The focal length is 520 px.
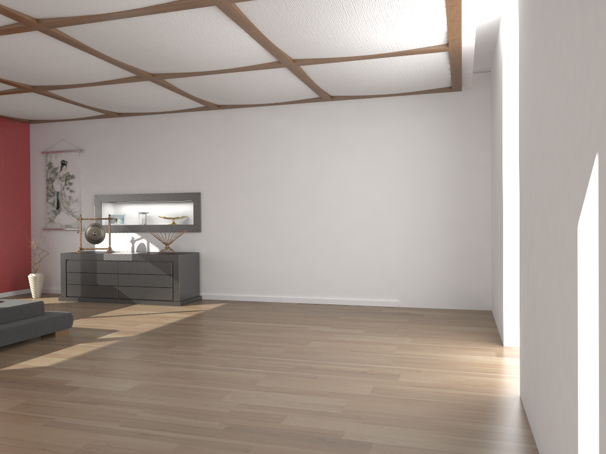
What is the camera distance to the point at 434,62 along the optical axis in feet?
15.0

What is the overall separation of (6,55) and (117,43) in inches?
39.4

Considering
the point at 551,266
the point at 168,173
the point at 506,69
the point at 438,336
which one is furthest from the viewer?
the point at 168,173

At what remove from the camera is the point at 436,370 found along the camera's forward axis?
11.2 ft

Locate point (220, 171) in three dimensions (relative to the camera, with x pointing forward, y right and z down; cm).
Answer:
(663, -104, -70)

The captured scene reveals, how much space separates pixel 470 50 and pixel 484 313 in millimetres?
2704

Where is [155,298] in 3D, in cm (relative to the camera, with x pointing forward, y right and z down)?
(628, -176, 86)

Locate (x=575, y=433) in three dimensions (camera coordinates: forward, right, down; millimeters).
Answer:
(1488, 773, 585)

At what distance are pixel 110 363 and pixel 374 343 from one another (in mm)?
1986

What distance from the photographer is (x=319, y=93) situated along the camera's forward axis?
5.65 meters

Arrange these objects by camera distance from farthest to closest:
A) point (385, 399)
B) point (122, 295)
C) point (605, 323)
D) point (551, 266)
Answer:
1. point (122, 295)
2. point (385, 399)
3. point (551, 266)
4. point (605, 323)

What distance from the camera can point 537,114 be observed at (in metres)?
2.20

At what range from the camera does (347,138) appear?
242 inches

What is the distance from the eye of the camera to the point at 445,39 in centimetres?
407

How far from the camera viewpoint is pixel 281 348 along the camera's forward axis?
4069mm

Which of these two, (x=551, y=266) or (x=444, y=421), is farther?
(x=444, y=421)

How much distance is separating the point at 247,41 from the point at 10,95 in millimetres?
3194

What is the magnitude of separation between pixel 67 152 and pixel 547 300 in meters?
6.88

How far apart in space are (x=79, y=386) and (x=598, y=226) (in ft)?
9.73

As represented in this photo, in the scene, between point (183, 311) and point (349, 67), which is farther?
point (183, 311)

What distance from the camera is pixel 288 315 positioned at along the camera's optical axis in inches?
217

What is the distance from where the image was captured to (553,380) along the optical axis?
1856 millimetres

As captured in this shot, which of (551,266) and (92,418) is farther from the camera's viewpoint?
(92,418)
